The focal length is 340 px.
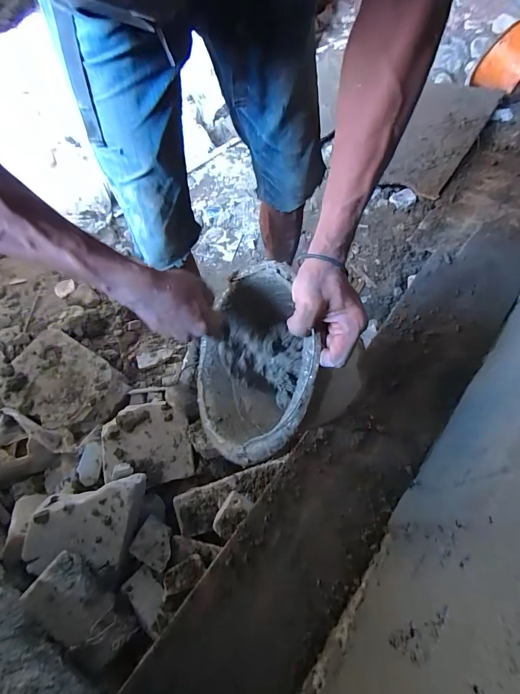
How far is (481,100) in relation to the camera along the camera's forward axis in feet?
4.055

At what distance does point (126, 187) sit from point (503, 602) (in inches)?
24.34

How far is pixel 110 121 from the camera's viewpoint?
1.448 ft

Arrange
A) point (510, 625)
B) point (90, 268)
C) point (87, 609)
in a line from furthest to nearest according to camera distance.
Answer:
point (87, 609), point (90, 268), point (510, 625)

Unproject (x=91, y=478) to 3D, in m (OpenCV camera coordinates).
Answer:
(-0.399, 0.311, 0.808)

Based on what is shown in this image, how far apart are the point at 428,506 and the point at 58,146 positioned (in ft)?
4.606

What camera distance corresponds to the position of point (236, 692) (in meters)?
0.542

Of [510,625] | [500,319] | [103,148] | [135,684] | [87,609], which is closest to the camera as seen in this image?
[510,625]

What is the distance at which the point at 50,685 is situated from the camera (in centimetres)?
53.2

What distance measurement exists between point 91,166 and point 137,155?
90.0 centimetres

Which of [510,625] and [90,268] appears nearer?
[510,625]

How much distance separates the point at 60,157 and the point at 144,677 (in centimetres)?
137.5

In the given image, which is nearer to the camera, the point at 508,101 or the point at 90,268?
the point at 90,268

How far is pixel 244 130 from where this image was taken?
0.559 metres

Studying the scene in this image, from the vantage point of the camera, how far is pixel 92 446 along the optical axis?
2.651 ft

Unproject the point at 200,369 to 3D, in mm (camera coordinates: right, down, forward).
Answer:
(-94, 35, 539)

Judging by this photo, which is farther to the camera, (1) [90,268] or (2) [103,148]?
(2) [103,148]

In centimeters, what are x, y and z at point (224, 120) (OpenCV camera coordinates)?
(-14.8, -93.3, 140.3)

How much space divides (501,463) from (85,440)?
810mm

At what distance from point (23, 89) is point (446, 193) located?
4.585 feet

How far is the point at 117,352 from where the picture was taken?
1001 millimetres

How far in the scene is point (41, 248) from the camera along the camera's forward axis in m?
0.304

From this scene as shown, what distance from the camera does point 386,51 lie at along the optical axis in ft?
0.935
